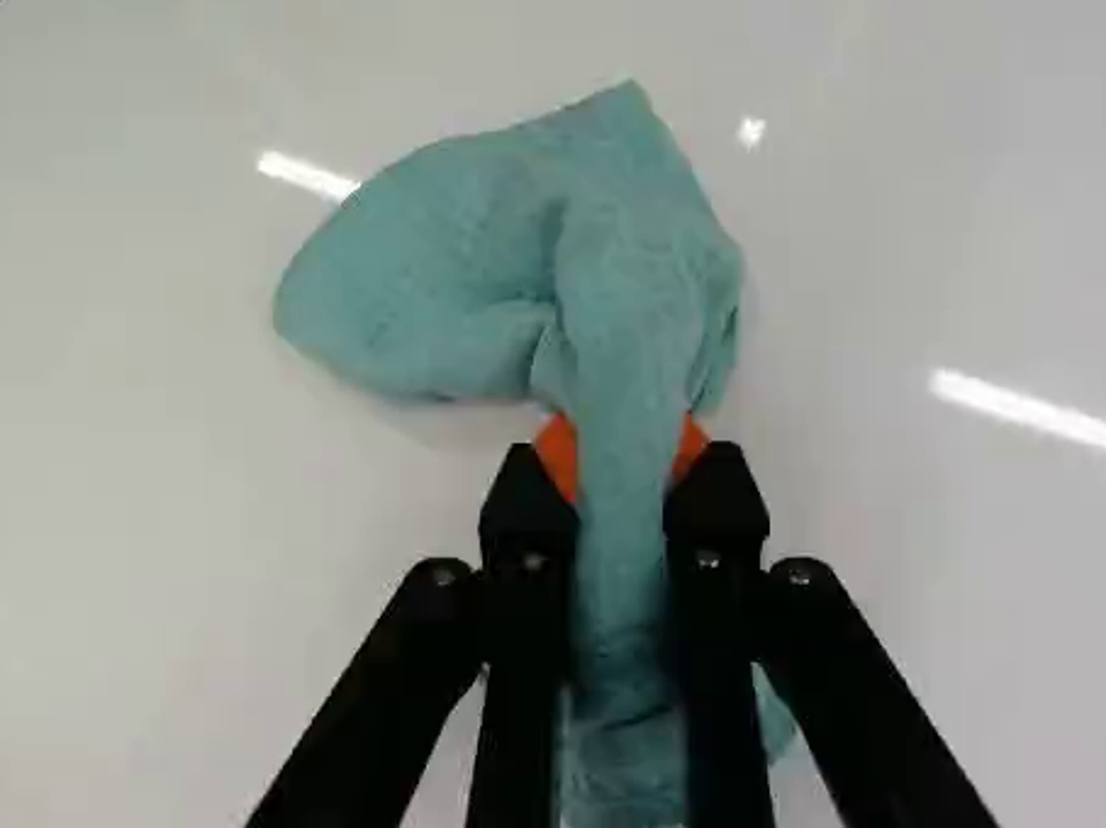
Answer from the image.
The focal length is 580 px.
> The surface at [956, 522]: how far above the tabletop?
0.0 centimetres
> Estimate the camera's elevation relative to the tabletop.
20.7 centimetres
